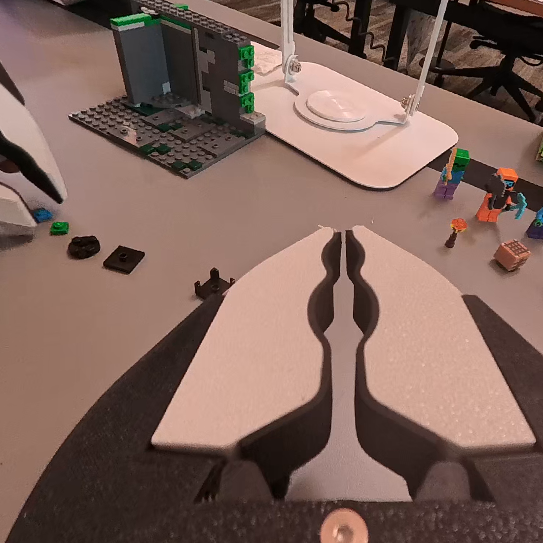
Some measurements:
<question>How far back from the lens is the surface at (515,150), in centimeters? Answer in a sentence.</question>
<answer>Measured from the camera, the surface at (515,150) is 37.5 cm away.</answer>
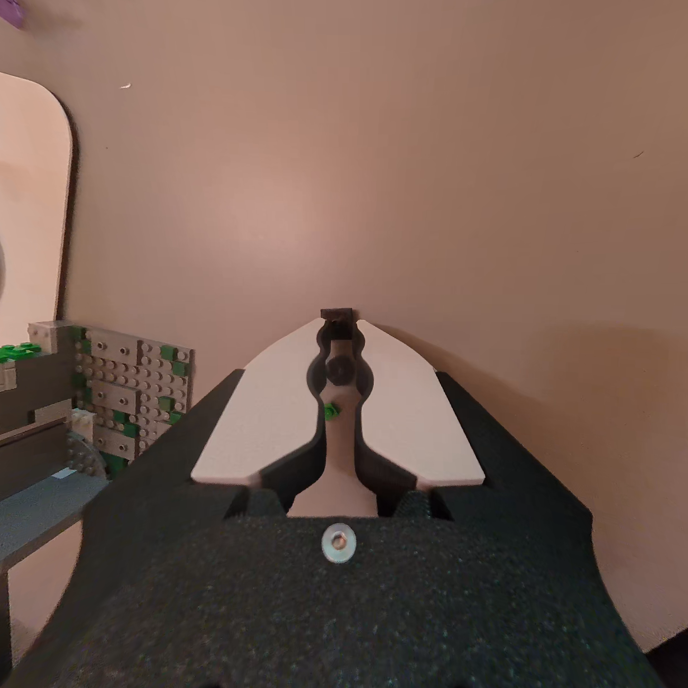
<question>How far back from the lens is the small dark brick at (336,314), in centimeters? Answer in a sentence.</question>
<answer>Measured from the camera, the small dark brick at (336,314) is 14.6 cm away.</answer>
